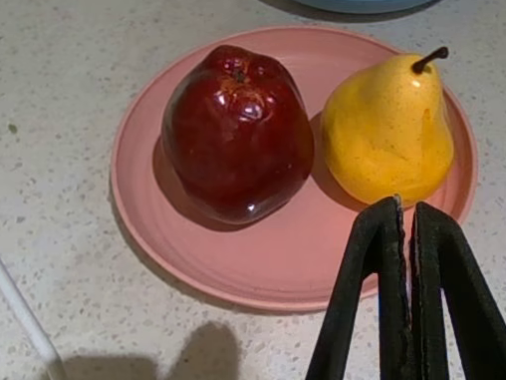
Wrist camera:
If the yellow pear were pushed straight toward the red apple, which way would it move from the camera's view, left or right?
Left.
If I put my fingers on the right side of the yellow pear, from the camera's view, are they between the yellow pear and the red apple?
No.
